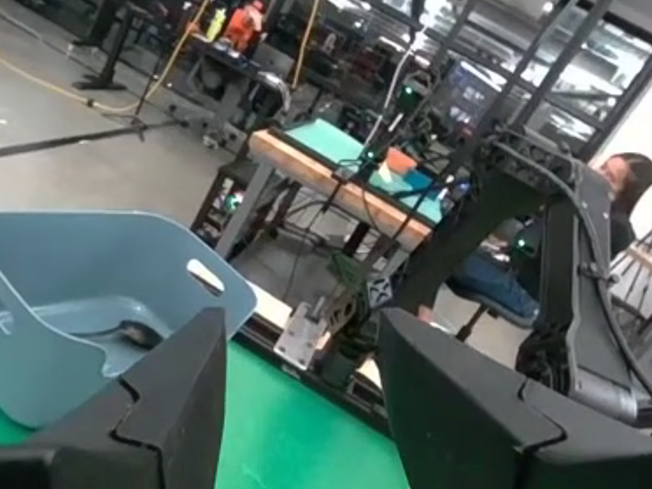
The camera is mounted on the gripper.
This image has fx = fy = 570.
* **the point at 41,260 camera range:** 0.540 m
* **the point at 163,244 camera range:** 0.659 m
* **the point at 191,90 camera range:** 4.591 m
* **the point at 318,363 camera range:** 0.755 m
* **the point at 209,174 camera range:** 3.826 m
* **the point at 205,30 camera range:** 3.681 m
